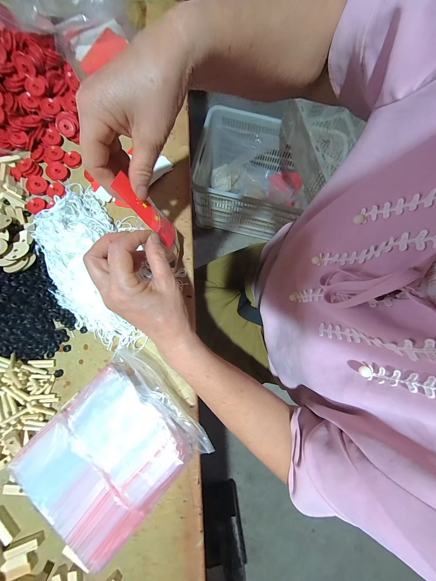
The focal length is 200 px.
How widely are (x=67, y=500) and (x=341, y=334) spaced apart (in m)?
0.370

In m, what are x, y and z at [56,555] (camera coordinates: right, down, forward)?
(-0.206, 0.339, 0.261)

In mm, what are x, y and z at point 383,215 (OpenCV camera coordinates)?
(167, -76, 206)

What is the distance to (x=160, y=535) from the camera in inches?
10.37

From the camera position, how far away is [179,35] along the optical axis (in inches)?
5.90

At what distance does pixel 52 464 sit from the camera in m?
0.247

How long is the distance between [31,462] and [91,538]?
0.371 ft

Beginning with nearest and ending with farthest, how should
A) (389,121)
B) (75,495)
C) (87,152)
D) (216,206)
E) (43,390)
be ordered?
(87,152)
(389,121)
(75,495)
(43,390)
(216,206)

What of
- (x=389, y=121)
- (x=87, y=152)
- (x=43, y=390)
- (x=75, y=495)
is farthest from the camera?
(x=43, y=390)

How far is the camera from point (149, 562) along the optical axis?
259mm

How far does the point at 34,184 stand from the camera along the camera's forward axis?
33.1 centimetres

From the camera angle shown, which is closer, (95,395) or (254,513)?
(95,395)

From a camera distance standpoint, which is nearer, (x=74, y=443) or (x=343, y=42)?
(x=343, y=42)

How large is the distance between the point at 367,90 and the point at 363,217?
13.6 centimetres

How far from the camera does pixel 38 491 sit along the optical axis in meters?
0.242

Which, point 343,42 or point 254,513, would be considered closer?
point 343,42

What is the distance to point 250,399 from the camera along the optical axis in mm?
246

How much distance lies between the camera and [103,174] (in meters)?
0.190

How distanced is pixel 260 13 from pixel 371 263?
0.246m

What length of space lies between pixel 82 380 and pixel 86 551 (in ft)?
0.605

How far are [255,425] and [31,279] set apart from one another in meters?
0.371

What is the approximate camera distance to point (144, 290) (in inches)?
7.95

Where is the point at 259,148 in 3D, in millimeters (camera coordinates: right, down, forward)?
(213, -719, 1032)
